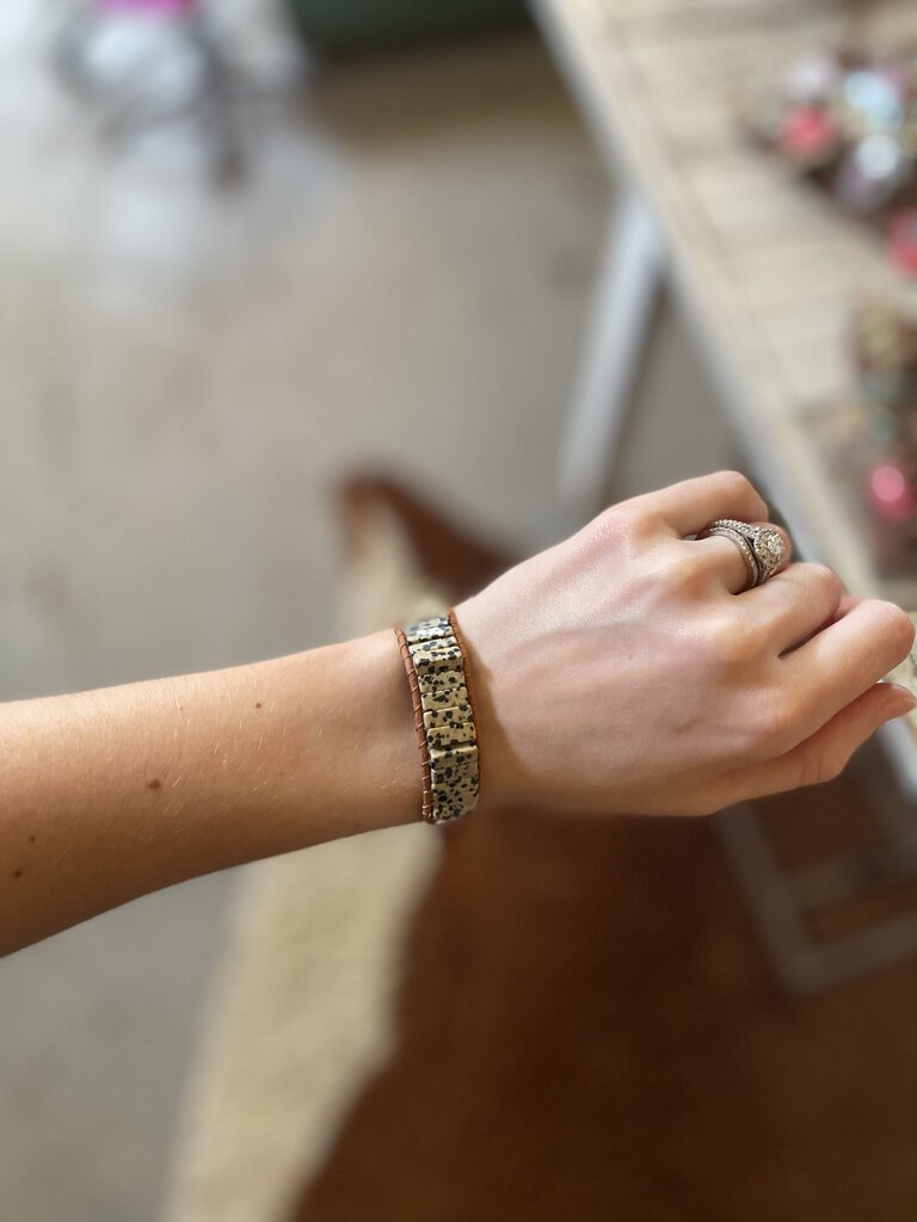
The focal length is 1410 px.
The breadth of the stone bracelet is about 1.6cm.
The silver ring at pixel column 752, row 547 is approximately 2.1cm in width.
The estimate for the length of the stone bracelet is 5.5cm.
